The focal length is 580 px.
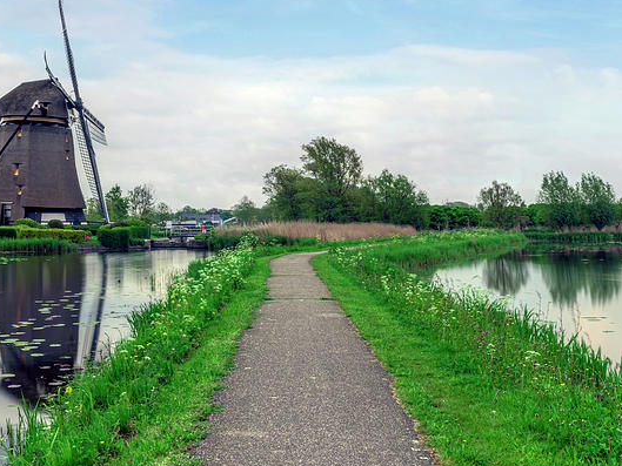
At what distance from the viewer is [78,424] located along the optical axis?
538 centimetres

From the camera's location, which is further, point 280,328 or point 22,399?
point 280,328

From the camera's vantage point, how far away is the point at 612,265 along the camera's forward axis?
2767 cm

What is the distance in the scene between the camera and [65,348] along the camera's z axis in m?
9.66

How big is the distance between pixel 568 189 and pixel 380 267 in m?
57.3

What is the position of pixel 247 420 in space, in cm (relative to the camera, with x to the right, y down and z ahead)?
(-59, 174, 521)

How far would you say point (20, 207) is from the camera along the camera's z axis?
41721mm

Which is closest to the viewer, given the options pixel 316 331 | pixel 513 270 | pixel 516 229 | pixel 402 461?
pixel 402 461

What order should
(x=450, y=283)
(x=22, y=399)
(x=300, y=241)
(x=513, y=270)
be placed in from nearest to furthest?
(x=22, y=399) < (x=450, y=283) < (x=513, y=270) < (x=300, y=241)

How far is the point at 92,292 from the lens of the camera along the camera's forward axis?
16.8 meters

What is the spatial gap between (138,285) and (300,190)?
3068 centimetres

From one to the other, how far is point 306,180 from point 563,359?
4209 centimetres

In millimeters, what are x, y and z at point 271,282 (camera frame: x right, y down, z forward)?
(-1133, 1412, 16195)

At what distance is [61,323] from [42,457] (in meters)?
8.15

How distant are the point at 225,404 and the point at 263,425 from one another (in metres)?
0.75

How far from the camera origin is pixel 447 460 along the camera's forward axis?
14.5 ft

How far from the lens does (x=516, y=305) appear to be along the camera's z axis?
1467 cm

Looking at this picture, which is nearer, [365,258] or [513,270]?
[365,258]

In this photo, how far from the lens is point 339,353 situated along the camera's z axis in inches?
309

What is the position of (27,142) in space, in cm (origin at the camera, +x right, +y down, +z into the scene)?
(-2062, -653, 4179)

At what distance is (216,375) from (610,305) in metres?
12.3

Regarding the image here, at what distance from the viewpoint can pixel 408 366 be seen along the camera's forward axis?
722 centimetres

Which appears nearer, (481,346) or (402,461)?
(402,461)
